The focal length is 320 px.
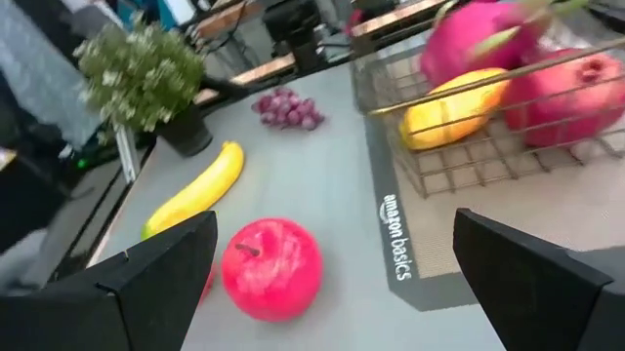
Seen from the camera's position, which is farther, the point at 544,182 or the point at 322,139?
the point at 322,139

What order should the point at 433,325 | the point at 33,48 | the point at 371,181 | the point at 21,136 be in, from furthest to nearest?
the point at 33,48 > the point at 21,136 > the point at 371,181 > the point at 433,325

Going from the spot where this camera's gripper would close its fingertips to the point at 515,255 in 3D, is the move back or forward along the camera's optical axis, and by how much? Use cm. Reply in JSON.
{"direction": "back", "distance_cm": 3.2}

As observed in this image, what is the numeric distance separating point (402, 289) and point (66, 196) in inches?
27.82

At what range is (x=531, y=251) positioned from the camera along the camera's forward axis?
7.3 centimetres

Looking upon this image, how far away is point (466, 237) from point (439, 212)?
0.197 m

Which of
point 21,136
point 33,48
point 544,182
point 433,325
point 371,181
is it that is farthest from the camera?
point 33,48

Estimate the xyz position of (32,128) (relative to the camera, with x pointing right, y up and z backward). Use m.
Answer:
(-0.575, 0.092, -0.652)

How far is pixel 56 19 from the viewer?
0.497m

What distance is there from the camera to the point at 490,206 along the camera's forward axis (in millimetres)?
267

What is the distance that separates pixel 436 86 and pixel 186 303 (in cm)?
35.6

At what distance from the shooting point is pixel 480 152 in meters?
0.310

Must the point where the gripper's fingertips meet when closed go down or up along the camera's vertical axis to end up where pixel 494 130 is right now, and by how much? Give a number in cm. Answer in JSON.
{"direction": "up", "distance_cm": 6.2}

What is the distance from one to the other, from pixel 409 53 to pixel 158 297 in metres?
0.522

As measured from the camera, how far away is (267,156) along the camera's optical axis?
0.459 m

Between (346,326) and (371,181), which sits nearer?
(346,326)

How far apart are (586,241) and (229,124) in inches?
20.19

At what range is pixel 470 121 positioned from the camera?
0.303m

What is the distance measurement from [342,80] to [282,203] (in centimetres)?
26.1

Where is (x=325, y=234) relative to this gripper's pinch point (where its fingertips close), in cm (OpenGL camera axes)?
(0.5, -4.3, -20.7)

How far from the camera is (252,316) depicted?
9.41 inches

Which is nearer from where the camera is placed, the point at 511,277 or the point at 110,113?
the point at 511,277

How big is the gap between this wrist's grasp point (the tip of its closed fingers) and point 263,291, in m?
0.143

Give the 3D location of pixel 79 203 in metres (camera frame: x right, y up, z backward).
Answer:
(-0.441, -0.059, -0.603)

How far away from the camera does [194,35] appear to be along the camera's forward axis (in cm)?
160.8

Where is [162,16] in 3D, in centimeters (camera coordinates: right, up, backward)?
(-82.3, 87.2, -175.9)

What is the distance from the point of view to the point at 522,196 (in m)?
0.262
